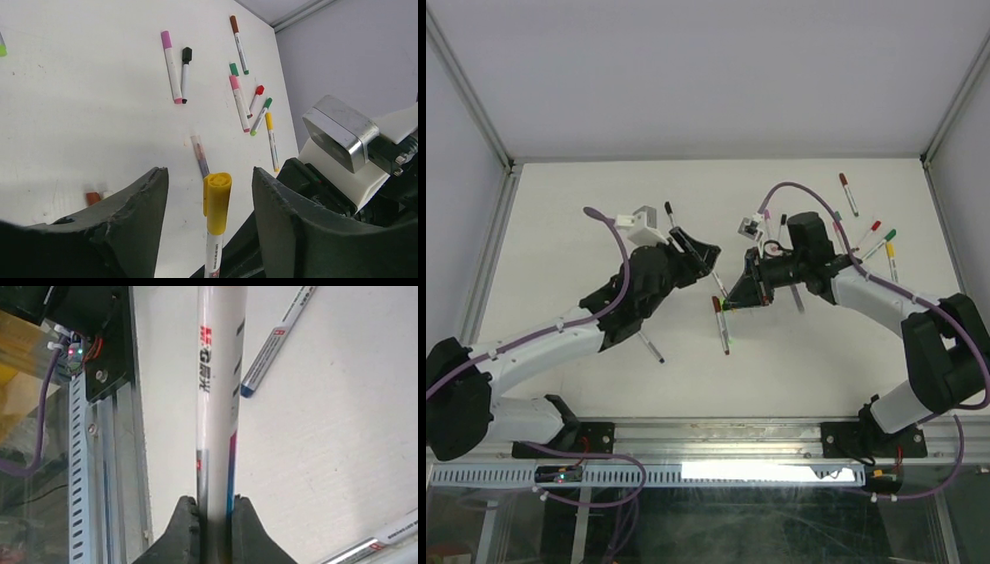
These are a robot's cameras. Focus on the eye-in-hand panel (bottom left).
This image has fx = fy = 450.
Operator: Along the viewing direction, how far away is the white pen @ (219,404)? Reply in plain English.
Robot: Around 10.2 cm.
